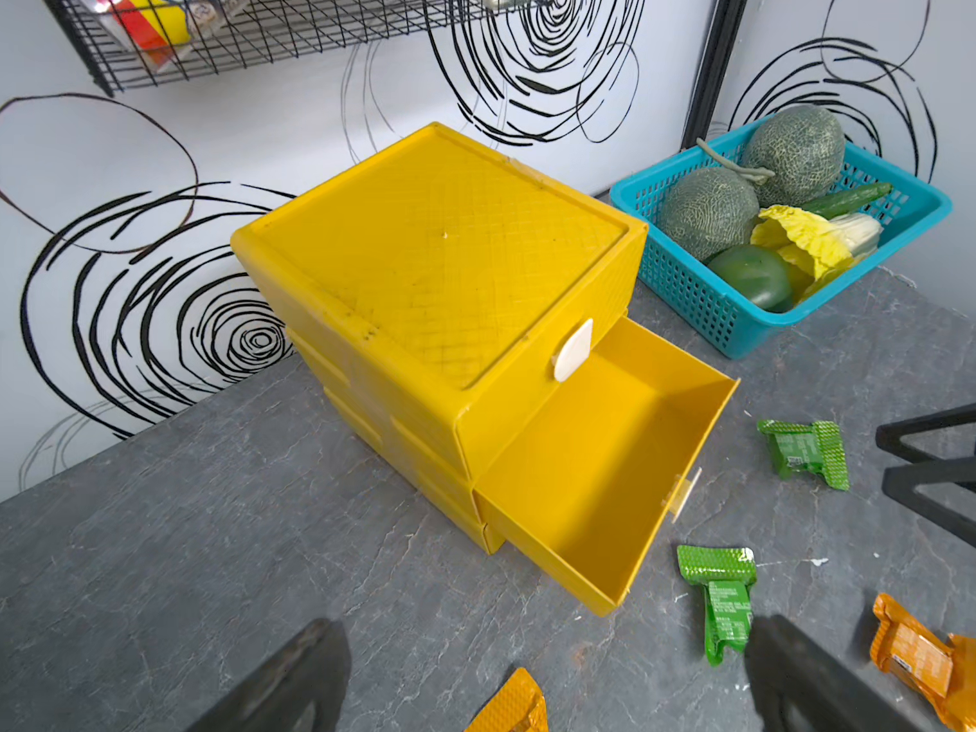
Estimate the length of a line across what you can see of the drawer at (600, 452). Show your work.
Actual span ≈ 19.3 cm
Edges: (537, 563), (665, 341)
Apparent span = √((665 − 537)² + (563 − 341)²) = 256 px
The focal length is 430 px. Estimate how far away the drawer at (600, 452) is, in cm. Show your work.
Depth = focal length × actual span ÷ apparent span = 430 × 19.3 ÷ 256 = 32.4 cm
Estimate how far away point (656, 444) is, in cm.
36.5
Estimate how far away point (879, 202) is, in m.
0.57
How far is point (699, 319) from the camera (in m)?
0.52
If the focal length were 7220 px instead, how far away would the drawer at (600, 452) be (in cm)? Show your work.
Depth = focal length × actual span ÷ apparent span = 7220 × 19.3 ÷ 256 = 544.3 cm
